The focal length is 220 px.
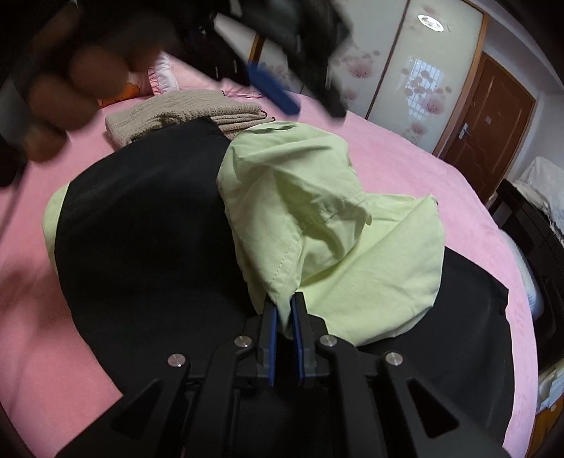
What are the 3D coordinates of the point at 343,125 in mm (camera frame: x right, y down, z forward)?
(235, -452, 735)

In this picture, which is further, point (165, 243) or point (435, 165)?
point (435, 165)

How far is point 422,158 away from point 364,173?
0.658 meters

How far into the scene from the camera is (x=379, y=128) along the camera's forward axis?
1010 millimetres

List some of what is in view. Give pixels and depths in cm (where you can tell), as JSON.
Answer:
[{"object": "folded beige knit", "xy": [183, 113], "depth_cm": 28.8}, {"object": "black garment", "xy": [141, 229]}, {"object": "pink bed", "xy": [405, 159], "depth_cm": 64.0}]

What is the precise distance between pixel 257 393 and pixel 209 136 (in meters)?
0.318

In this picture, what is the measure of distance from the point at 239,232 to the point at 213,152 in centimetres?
18.5

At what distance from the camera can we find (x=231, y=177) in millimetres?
131

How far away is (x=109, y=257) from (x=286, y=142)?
0.158 metres

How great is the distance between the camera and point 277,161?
4.81 inches

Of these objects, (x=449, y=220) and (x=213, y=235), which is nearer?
(x=213, y=235)

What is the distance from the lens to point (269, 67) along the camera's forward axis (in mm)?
1734

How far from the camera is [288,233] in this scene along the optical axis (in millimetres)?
125

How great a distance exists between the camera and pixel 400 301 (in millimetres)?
134

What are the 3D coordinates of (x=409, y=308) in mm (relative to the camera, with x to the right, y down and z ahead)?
(94, 49, 135)

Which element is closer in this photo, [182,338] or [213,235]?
[182,338]

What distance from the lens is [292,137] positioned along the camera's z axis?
13.2 centimetres

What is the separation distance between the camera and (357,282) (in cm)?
13.7
